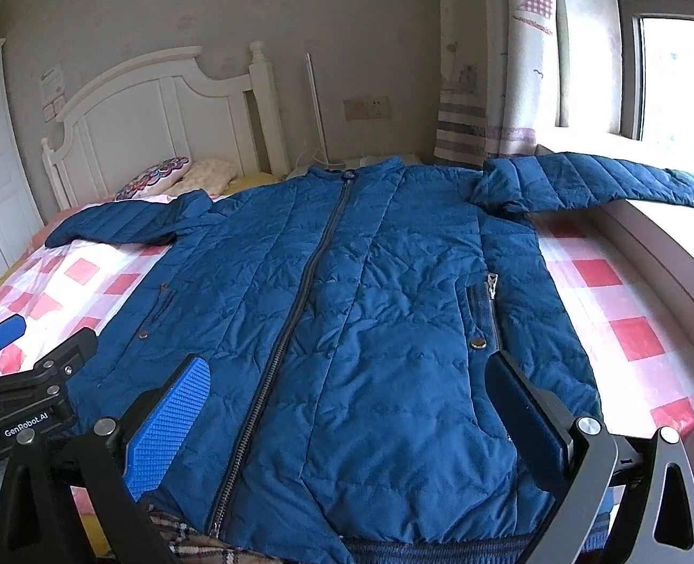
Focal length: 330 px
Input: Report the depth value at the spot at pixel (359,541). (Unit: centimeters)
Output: around 14.0 cm
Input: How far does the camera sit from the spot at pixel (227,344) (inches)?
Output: around 10.9 in
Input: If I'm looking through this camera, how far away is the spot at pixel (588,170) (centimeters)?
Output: around 36.8 cm
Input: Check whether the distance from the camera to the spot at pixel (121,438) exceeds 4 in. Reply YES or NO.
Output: NO
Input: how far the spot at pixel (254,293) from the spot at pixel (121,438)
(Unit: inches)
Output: around 11.0 in
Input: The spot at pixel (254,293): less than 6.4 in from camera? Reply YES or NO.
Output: NO
